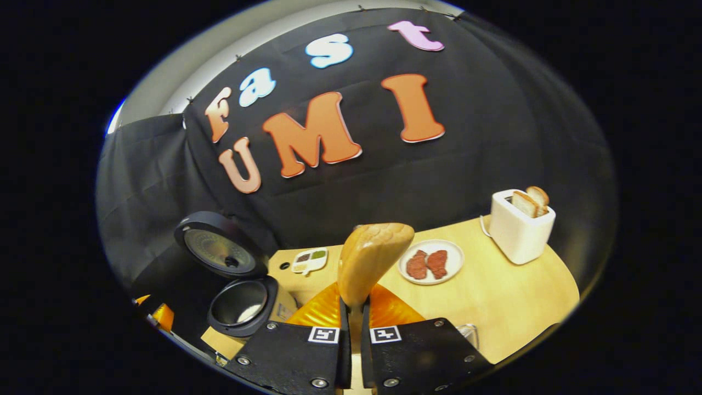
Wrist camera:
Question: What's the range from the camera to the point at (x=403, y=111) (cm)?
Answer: 50.1

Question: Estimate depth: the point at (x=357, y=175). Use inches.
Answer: 25.4

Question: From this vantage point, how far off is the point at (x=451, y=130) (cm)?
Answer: 48.7

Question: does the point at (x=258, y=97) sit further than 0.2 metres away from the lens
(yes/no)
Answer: Yes

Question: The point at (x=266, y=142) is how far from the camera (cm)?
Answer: 65.5

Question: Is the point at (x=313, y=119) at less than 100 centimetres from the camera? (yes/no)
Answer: Yes

